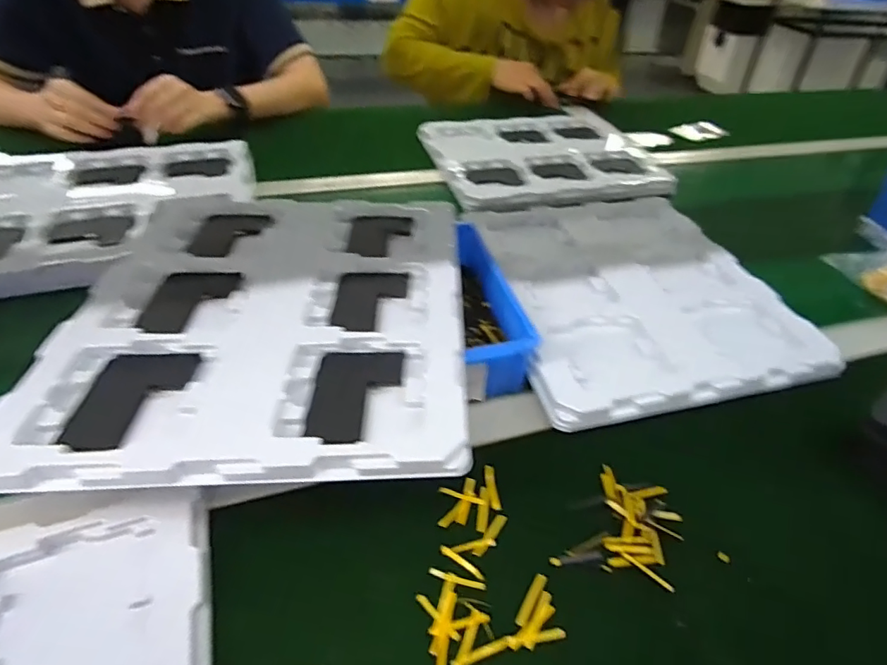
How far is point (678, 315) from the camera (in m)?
0.534
